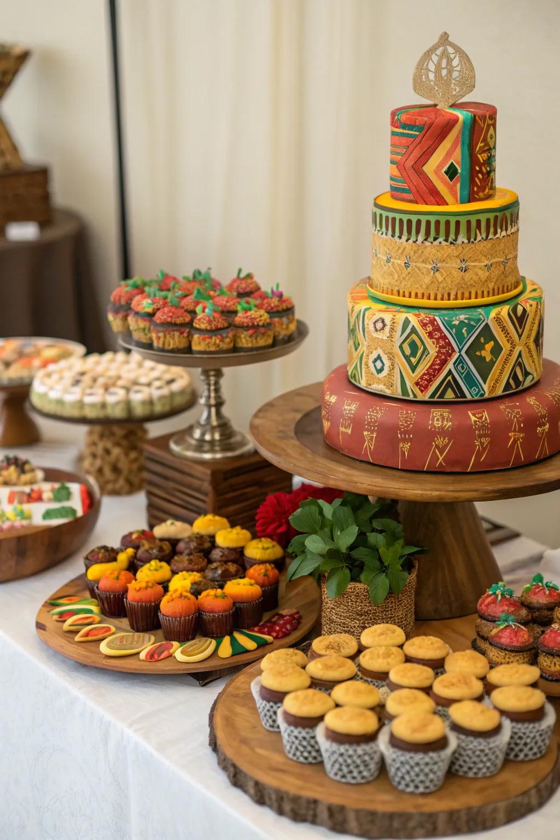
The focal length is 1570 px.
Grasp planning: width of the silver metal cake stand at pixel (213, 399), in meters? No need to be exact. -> 0.25
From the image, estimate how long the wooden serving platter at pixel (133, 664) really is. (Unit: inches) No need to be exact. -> 13
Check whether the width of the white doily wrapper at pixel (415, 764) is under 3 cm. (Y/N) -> N
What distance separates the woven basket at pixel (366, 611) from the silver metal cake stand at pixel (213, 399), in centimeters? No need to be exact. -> 51
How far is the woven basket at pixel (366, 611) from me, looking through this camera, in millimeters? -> 1874
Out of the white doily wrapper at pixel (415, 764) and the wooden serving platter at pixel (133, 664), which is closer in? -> white doily wrapper
